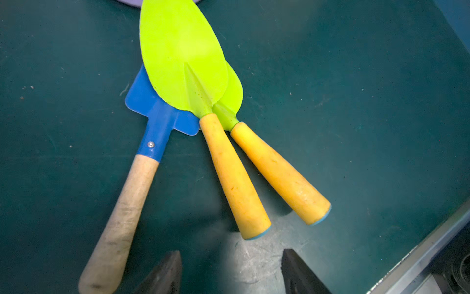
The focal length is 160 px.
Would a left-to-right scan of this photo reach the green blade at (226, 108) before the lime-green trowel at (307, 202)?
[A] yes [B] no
[A]
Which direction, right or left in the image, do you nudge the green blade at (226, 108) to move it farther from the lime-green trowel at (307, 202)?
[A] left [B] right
[A]
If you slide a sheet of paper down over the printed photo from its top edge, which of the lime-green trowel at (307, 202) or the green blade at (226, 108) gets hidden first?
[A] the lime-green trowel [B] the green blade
[B]
